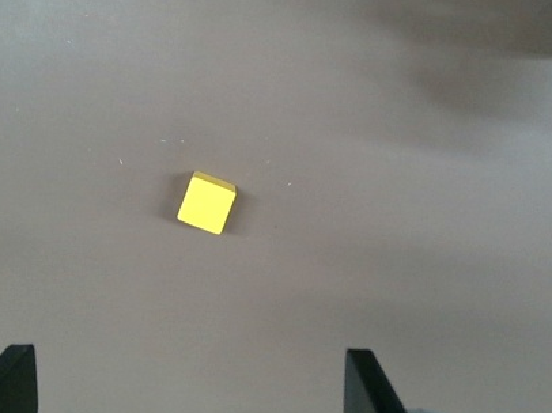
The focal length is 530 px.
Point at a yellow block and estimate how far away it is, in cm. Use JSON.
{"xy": [210, 196], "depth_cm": 55.5}
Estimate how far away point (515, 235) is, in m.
0.613
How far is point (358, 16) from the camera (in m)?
0.576
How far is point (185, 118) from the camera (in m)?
0.592
